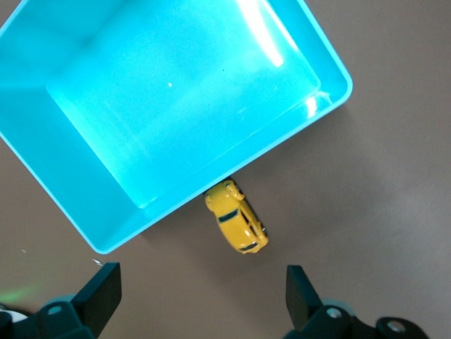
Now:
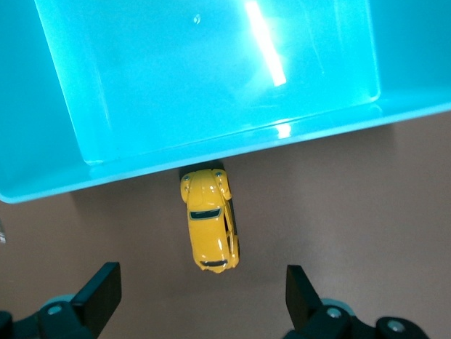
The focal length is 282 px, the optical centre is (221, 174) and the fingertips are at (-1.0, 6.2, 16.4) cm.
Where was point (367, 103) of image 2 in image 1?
[313, 94]
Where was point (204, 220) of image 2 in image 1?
[229, 221]
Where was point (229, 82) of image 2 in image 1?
[210, 117]
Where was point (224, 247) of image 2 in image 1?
[251, 234]
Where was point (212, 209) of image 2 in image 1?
[232, 211]
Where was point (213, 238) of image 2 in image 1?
[240, 230]
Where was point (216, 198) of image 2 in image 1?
[232, 202]
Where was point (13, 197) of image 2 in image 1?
[106, 249]
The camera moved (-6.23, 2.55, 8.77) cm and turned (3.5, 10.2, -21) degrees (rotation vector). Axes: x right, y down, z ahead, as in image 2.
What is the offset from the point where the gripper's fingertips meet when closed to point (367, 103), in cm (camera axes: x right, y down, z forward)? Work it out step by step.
Match in image 1: (313, 94)
Lens distortion: small
Without the rotation = (313, 94) rotated by (-3.5, -10.2, 21) degrees = (278, 142)
Parallax in x = 278 - 367 = -89 px
Pixels from centre = 278 - 221 = 57 px
Depth = (focal length · move right - pixels from centre · move ahead) / parallax = (282 · (-6.23) - 57 · 8.77) / (-89) = (-1756.86 - 499.89) / (-89) = -2256.75 / (-89) = 25.4 cm
Right of the camera = (x - centre x) · depth / focal length = (367 - 221) · 25.4 / 282 = 13.2 cm
Down from the camera = (y - centre y) · depth / focal length = (103 - 174) · 25.4 / 282 = -6.4 cm
Offset = (right, down, depth) - fingertips = (13.2, -6.4, 25.4) - (-1.0, 6.2, 16.4) = (14.2, -12.6, 9.0) cm
Between the fingers? no
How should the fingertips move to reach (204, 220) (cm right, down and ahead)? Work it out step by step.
Match in image 1: (229, 221)
Lens distortion: small
Without the rotation = (229, 221) rotated by (-3.5, -10.2, 21) degrees = (158, 230)
Parallax in x = 158 - 204 = -46 px
Pixels from centre = 158 - 221 = -63 px
Depth = (focal length · move right - pixels from centre · move ahead) / parallax = (282 · (-6.23) - (-63) · 8.77) / (-46) = (-1756.86 - (-552.51)) / (-46) = -1204.35 / (-46) = 26.2 cm
Right of the camera = (x - centre x) · depth / focal length = (204 - 221) · 26.2 / 282 = -1.6 cm
Down from the camera = (y - centre y) · depth / focal length = (220 - 174) · 26.2 / 282 = 4.3 cm
Offset = (right, down, depth) - fingertips = (-1.6, 4.3, 26.2) - (-1.0, 6.2, 16.4) = (-0.6, -1.9, 9.8) cm
Between the fingers? no
